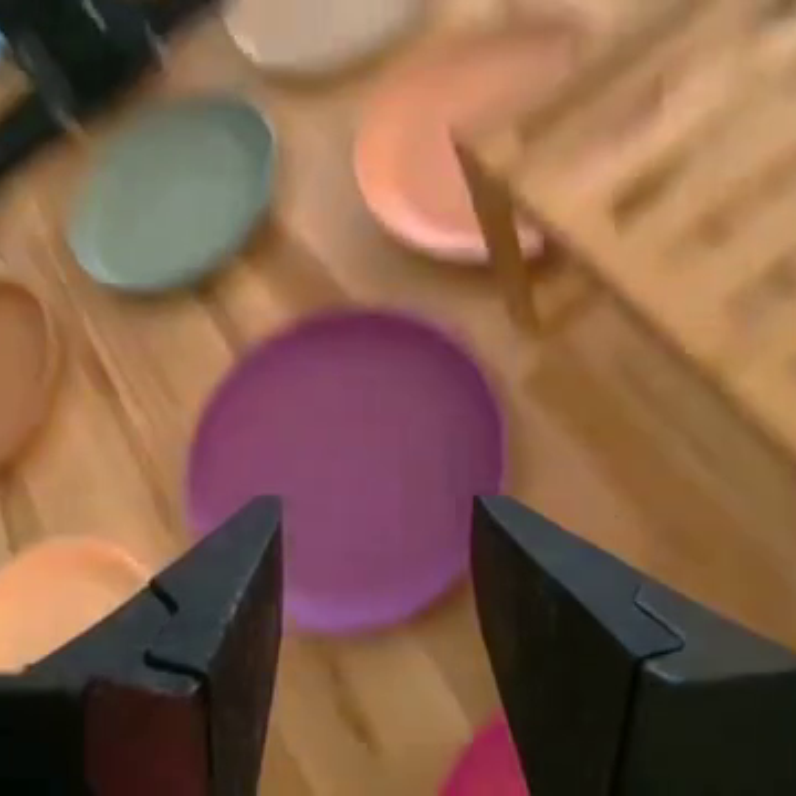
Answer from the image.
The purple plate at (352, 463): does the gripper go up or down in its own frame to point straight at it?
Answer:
down
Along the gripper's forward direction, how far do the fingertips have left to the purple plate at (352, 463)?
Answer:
approximately 11.8 inches
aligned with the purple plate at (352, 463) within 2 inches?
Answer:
no
